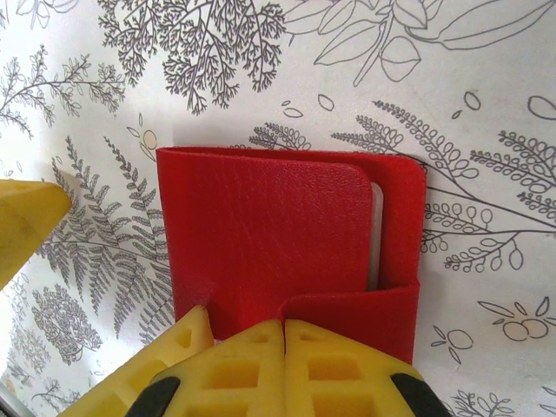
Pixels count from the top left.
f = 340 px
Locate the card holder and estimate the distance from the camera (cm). (261, 226), 9.4 cm
